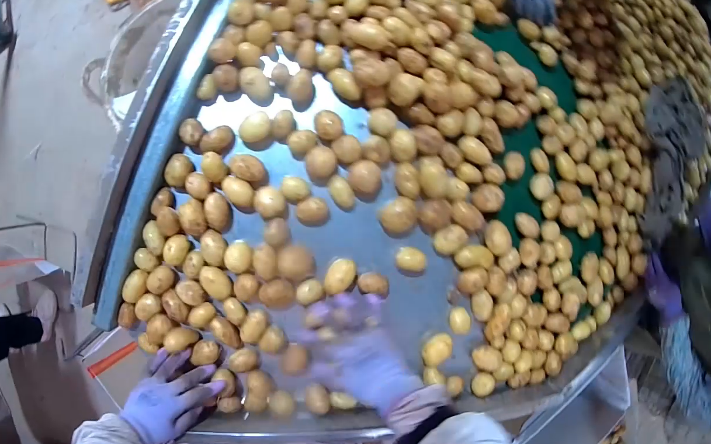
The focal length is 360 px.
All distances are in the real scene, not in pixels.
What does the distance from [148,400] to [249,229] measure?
0.296 m

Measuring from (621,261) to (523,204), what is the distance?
10.90 inches

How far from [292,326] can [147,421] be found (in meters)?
0.263

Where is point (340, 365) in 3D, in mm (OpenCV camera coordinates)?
(-17, 203, 485)

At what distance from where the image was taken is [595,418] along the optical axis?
0.780m

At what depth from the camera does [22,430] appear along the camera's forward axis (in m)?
0.892

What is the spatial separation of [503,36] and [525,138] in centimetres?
20.0

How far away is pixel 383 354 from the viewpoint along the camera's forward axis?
477 mm

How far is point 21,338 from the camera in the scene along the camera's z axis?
0.927 meters

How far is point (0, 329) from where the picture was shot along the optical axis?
887mm

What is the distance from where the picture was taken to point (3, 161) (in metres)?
0.974

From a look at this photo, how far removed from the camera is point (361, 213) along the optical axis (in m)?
0.537

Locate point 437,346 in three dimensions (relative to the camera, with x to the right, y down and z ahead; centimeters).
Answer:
(13.2, 18.6, 52.4)

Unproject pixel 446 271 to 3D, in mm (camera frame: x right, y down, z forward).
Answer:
(144, 74, 548)

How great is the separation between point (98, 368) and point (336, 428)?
51.7cm

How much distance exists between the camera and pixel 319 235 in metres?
0.538

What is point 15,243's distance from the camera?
0.959m
